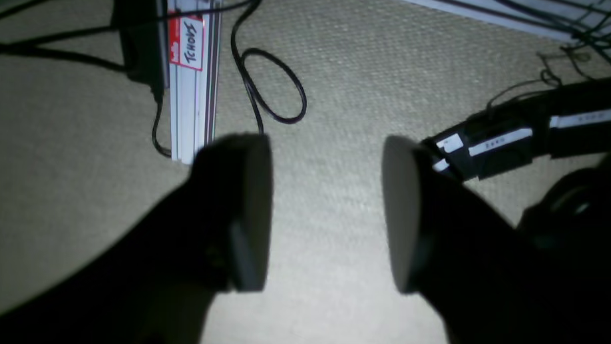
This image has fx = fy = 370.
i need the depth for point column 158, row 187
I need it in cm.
85.9 centimeters

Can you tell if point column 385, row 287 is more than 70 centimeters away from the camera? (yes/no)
Yes

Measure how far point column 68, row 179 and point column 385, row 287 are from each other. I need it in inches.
31.9 inches

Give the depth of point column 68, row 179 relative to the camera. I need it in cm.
87.6 centimeters

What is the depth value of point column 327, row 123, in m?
0.693 meters

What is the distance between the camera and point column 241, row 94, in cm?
68.3 centimeters

